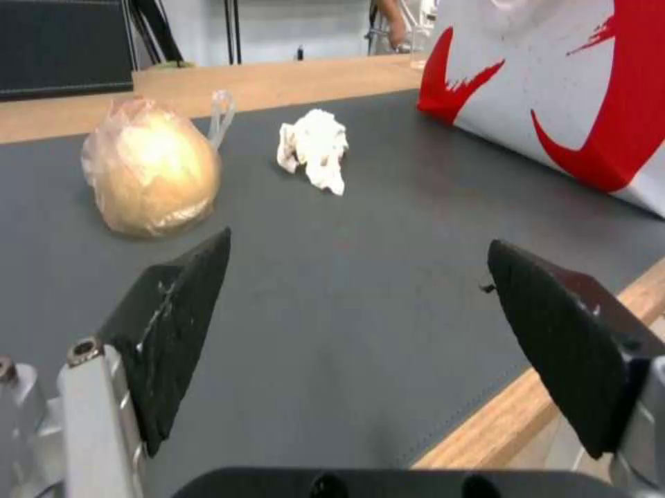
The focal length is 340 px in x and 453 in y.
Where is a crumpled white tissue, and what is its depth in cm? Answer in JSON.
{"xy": [312, 148], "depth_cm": 29.9}
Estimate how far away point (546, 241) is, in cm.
26.7
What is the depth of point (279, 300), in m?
0.204
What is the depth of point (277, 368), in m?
0.171
